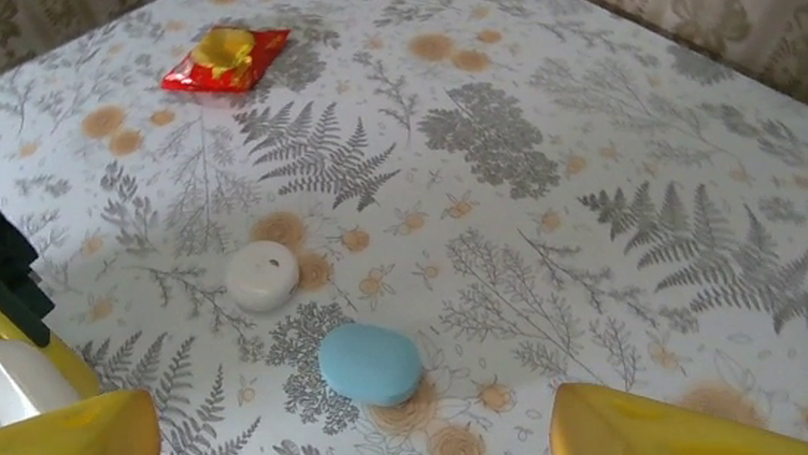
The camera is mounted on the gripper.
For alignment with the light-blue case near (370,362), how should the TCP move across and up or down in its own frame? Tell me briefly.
You'd move 1.2cm to the right and 15.0cm down.
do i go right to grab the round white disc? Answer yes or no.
No
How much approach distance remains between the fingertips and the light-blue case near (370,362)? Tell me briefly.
18.5cm ahead.
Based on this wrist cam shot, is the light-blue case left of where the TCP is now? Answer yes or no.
No
